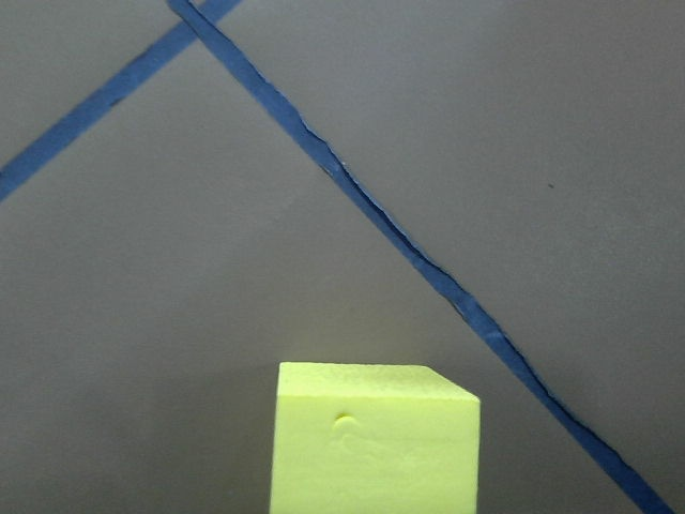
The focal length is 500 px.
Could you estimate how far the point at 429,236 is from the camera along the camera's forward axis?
0.675 ft

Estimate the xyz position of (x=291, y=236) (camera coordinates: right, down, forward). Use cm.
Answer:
(-2.1, -1.0, 20.0)

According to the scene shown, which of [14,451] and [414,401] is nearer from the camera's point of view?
[414,401]

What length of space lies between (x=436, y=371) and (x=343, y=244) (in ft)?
0.209

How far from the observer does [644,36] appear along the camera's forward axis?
0.223m

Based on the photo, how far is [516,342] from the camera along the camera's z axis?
20.6 centimetres

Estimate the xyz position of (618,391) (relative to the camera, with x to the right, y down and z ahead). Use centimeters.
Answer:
(11.6, 5.5, 21.0)

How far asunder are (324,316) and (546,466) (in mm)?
110

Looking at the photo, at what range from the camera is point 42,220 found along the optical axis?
190mm

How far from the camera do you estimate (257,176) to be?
200 mm

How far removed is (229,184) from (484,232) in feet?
0.349

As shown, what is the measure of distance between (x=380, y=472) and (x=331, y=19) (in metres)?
0.175

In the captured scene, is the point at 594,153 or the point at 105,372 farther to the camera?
the point at 594,153

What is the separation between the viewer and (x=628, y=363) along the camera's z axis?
0.692 feet

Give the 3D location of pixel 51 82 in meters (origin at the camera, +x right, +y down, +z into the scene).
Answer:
(-0.114, -0.069, 0.194)

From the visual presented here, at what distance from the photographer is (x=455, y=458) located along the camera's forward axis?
134mm

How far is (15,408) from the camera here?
0.184 m

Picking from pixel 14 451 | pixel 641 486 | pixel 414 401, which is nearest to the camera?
pixel 414 401

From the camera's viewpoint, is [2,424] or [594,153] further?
[594,153]

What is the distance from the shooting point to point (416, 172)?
0.680ft

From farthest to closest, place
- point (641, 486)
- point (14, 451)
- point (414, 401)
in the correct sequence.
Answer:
point (641, 486) → point (14, 451) → point (414, 401)

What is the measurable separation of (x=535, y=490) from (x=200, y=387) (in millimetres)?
141

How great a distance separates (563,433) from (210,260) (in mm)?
160
